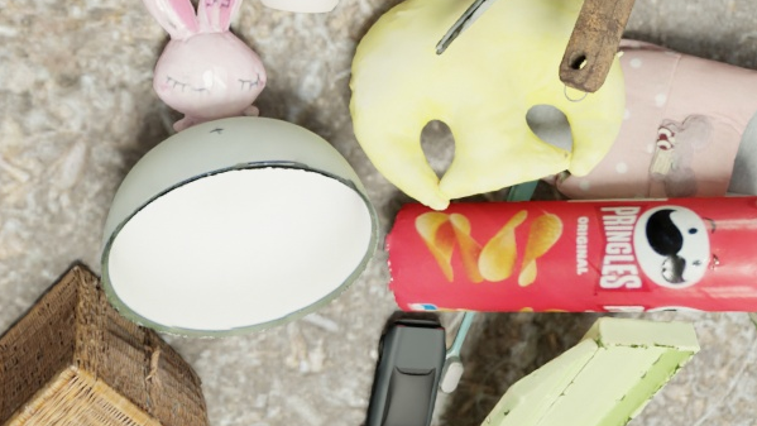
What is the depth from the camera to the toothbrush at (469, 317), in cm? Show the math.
Opposite edges: (523, 183), (440, 391)
True size parallel to the image plane ≈ 14.9 cm
Size in the image = √((523 − 440)² + (391 − 183)²) = 224 px
Focal length ≈ 1160 px
Distance = focal length × true size ÷ size in the image = 1160 × 14.9 ÷ 224 = 77.2 cm
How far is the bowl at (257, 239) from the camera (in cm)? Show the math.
Opposite edges: (102, 230), (378, 228)
True size parallel to the image plane ≈ 15.9 cm
Size in the image = √((378 − 102)² + (230 − 228)²) = 276 px
Distance = focal length × true size ÷ size in the image = 1160 × 15.9 ÷ 276 = 66.8 cm
